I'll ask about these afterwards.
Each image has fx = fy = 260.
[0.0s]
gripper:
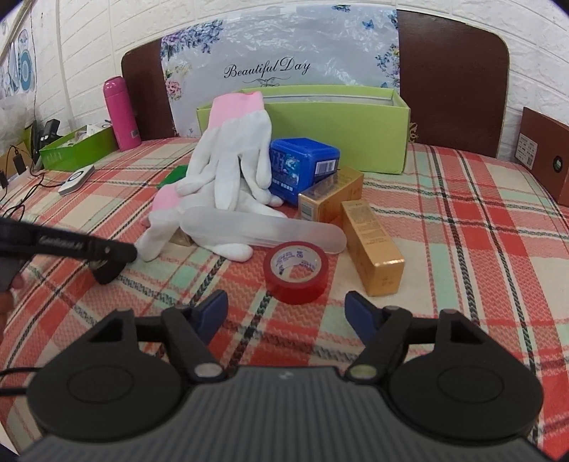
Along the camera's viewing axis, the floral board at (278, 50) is 39.3 centimeters out.
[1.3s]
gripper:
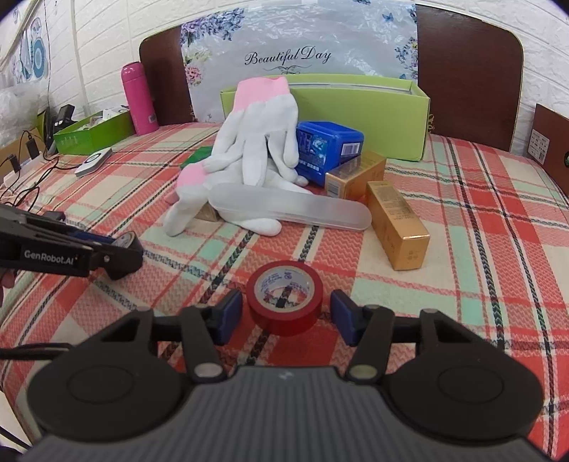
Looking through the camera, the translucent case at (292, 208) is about 22.0 centimeters away.
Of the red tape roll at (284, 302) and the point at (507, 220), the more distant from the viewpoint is the point at (507, 220).
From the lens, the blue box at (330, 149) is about 23.9 centimeters away.
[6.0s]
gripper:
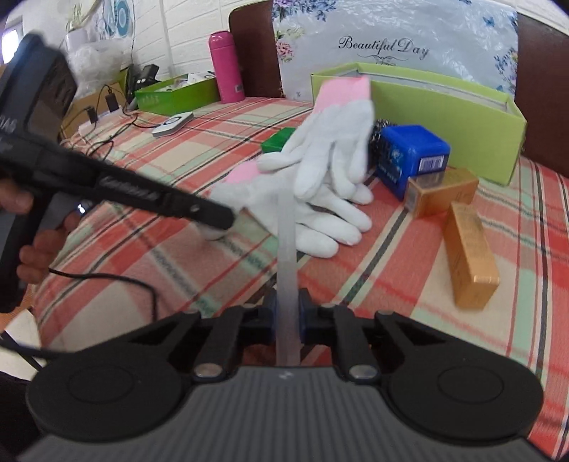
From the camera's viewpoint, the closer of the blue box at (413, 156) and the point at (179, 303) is the point at (179, 303).
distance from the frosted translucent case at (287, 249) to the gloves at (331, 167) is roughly 10.1 centimeters
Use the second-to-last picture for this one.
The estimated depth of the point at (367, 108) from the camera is 28.3 centimeters.
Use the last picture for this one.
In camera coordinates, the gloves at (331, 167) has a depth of 22.1 centimeters.
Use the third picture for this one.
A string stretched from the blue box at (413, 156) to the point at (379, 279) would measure 11.0 centimeters.
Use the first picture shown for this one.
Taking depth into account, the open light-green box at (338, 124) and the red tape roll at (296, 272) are 19.1 centimeters apart.
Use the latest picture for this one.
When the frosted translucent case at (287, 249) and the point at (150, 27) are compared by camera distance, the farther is the point at (150, 27).
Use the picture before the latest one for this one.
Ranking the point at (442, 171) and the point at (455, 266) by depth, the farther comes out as the point at (442, 171).
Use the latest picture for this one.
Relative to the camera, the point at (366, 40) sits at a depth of 36.8 centimeters.
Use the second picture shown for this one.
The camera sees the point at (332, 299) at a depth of 12.8 centimeters.
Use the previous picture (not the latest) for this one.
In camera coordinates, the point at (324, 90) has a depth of 28.5 centimeters.
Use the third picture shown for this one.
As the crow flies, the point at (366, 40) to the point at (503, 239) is 39.9 centimeters.
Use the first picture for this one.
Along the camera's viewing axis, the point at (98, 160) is 52.8 centimeters out.
